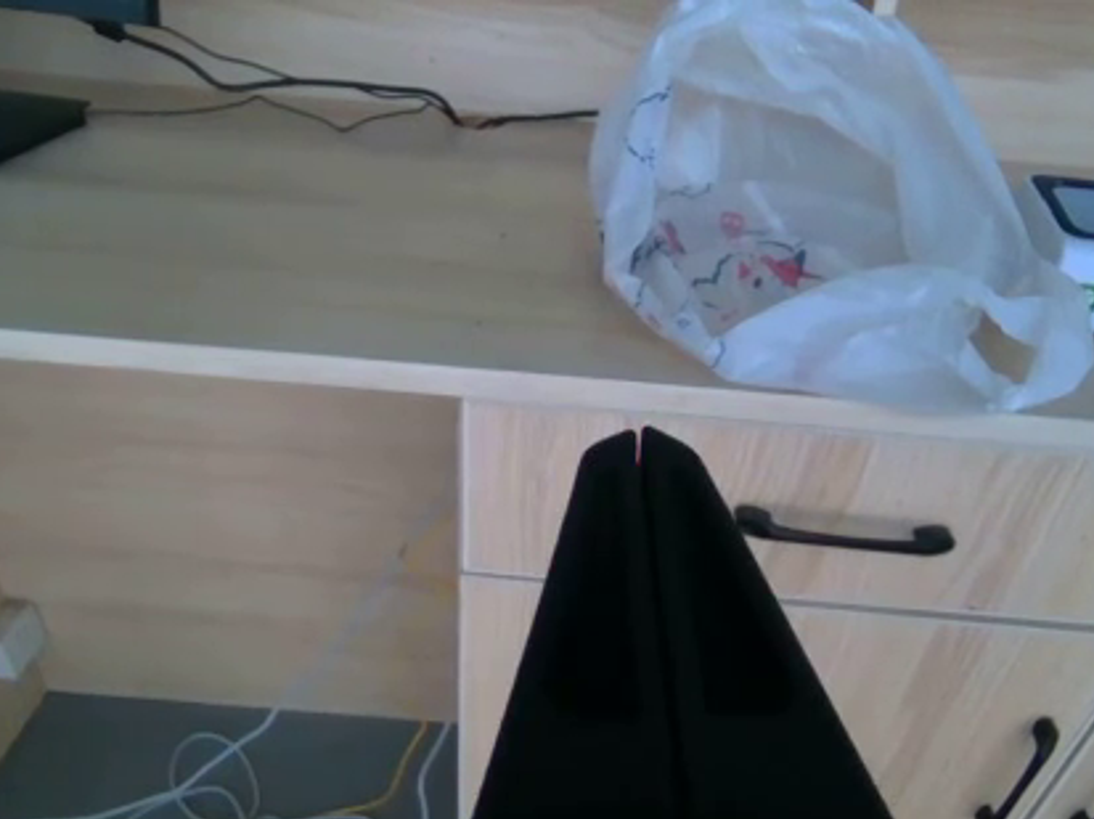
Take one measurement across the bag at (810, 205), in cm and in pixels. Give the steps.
Real size ≈ 25.4 cm
Endpoints: (597, 205), (1013, 205)
Size in the image = 1013 - 597 = 416 px
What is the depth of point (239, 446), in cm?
110.7
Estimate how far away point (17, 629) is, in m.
1.27
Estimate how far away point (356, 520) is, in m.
1.18
